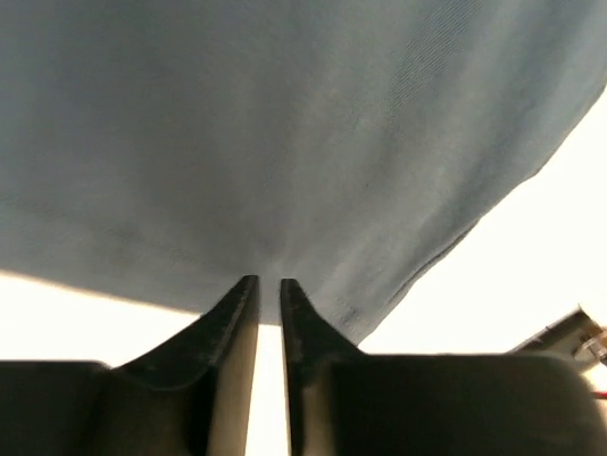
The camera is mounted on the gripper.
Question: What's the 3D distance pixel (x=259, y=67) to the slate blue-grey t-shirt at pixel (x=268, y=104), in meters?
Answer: Around 0.010 m.

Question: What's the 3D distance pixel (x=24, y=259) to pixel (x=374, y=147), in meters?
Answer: Around 0.108 m.

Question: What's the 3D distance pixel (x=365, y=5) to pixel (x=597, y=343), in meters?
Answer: Around 0.295 m.

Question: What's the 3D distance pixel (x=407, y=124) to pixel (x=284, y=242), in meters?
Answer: Around 0.054 m.

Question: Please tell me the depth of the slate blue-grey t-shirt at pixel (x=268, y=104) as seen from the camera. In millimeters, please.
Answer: Around 115 mm.

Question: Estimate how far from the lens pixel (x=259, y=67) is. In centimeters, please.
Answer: Around 10.8 cm.

